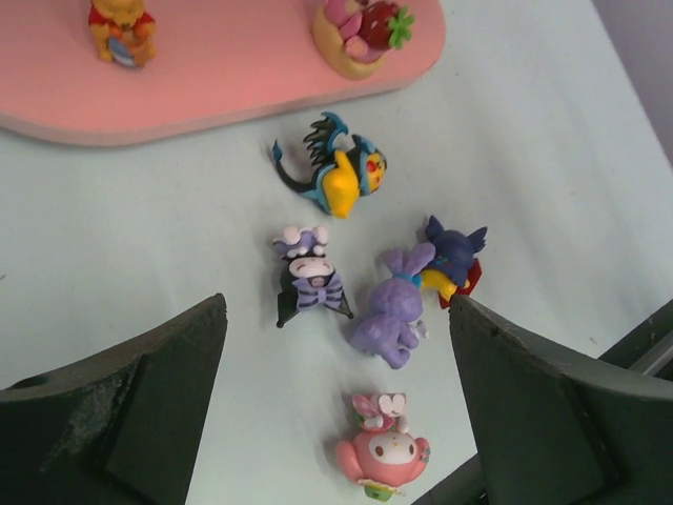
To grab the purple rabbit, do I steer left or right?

Confirmed: right.

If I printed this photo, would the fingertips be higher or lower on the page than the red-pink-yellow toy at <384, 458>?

In the photo, the fingertips appear higher than the red-pink-yellow toy at <384, 458>.

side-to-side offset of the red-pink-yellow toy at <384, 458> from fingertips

About 2.7 cm to the right.

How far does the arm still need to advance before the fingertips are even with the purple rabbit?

Approximately 4.3 cm.

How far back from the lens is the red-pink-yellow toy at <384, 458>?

Roughly 23.4 cm from the viewpoint.

